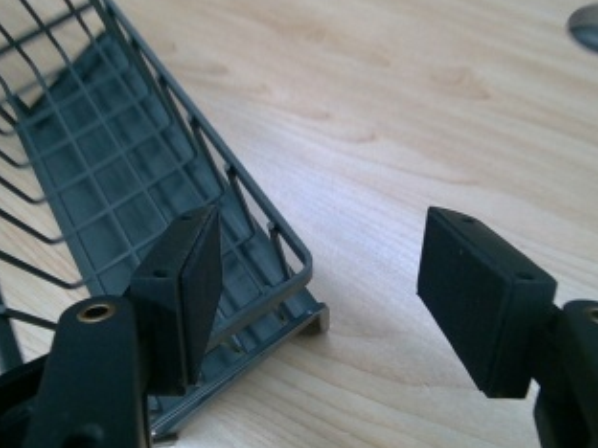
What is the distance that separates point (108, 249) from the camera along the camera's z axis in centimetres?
23.1

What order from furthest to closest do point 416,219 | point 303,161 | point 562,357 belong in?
point 303,161 > point 416,219 > point 562,357

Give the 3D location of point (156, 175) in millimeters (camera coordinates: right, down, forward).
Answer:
(-85, -29, 246)

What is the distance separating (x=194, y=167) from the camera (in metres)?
0.243

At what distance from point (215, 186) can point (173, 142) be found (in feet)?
0.139

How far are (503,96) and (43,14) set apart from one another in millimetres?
361

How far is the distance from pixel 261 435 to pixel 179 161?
15.5 centimetres

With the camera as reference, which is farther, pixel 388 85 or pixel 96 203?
pixel 388 85

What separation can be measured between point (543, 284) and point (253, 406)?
0.163 metres

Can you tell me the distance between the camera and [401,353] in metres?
0.204

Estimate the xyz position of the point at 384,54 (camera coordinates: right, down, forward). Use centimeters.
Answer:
(5.8, -11.6, 28.6)

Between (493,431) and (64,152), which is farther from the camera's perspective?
(64,152)

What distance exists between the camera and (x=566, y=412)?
0.212 ft

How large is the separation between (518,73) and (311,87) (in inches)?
5.22

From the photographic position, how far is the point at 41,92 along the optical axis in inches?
10.83

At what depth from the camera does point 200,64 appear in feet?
0.978

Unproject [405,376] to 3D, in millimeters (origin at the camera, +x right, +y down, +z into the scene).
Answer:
(50, 73, 200)

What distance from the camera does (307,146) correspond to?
0.852 feet

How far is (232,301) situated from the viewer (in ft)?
0.692

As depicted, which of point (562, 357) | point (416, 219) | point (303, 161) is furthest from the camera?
point (303, 161)

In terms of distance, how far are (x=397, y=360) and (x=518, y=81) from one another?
7.57 inches

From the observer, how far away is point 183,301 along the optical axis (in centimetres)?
7.4

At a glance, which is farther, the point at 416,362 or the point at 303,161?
the point at 303,161
